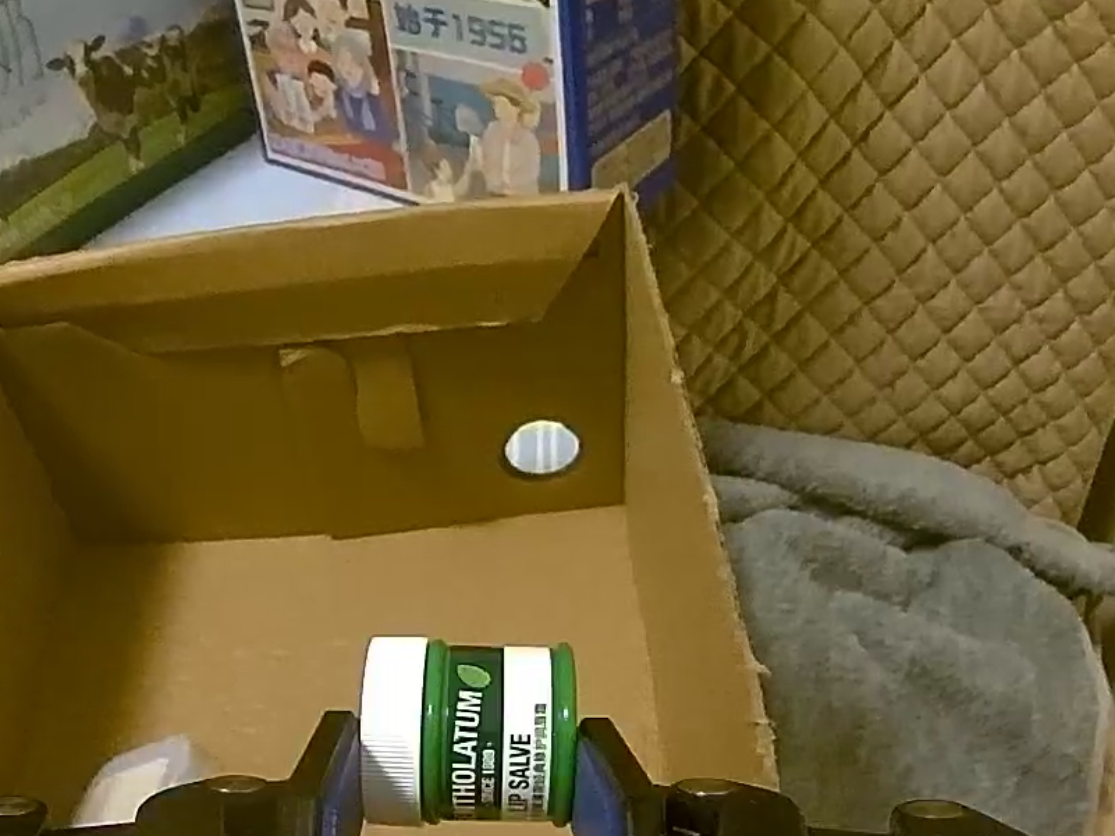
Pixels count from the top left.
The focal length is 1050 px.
Question: Say how far the grey blanket at pixel [905, 600] is from the small green lip salve jar at pixel [465, 732].
(A) 189.3 cm
(B) 55.1 cm
(C) 102.2 cm
(D) 350.9 cm
Answer: (B) 55.1 cm

Question: Which one's nearer, the grey blanket at pixel [905, 600] or the small green lip salve jar at pixel [465, 732]?
(A) the grey blanket
(B) the small green lip salve jar
Answer: (B) the small green lip salve jar

Question: Estimate the small green lip salve jar at pixel [465, 732]'s real width, not how big it looks in the image.
(A) 2.8 cm
(B) 13.0 cm
(C) 6.1 cm
(D) 27.8 cm
Answer: (A) 2.8 cm

